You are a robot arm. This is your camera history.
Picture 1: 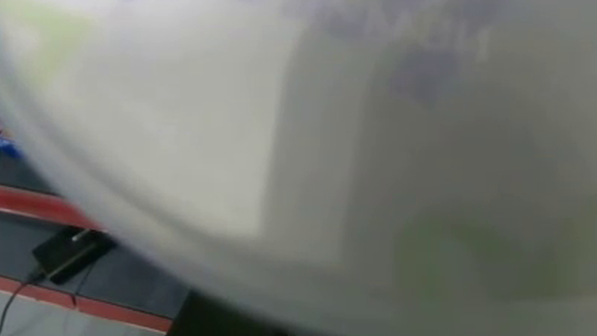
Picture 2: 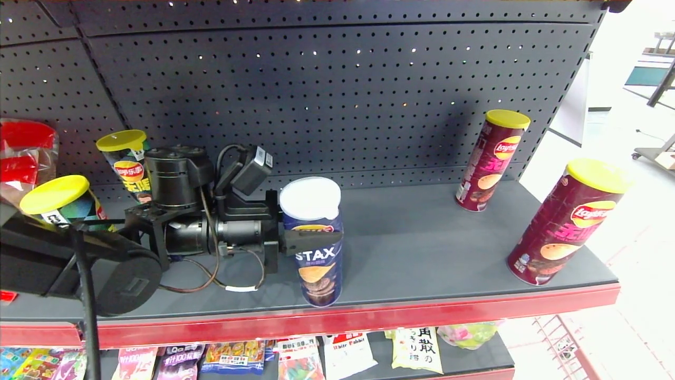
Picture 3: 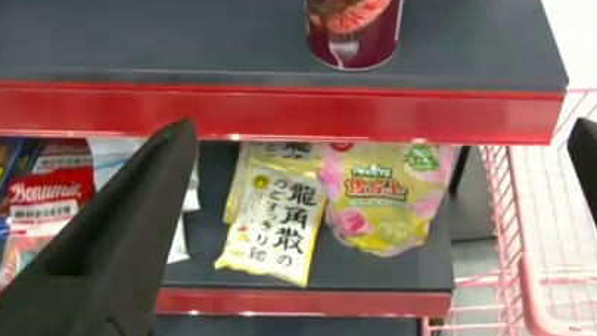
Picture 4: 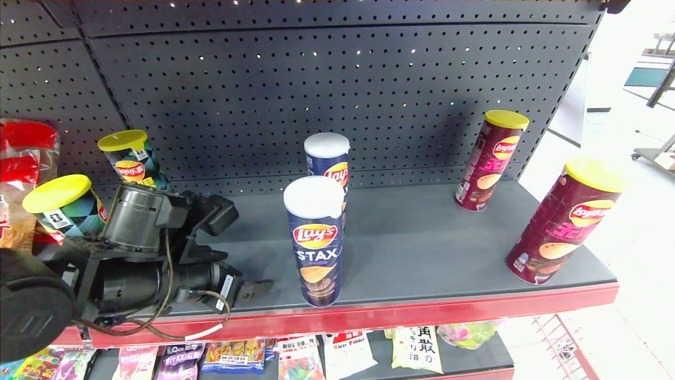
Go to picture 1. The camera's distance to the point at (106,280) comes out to 1117 mm.
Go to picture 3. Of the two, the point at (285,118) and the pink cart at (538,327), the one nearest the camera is the point at (285,118).
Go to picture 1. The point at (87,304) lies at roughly 1115 mm from the camera.
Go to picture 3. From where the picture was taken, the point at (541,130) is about 324 mm away.
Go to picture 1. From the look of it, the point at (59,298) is 1130 mm from the camera.
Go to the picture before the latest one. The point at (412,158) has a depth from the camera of 568 mm.
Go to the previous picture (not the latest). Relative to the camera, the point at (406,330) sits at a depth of 1020 mm.
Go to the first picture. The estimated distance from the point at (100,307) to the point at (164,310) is 155 mm.
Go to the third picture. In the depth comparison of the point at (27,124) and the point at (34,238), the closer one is the point at (27,124).
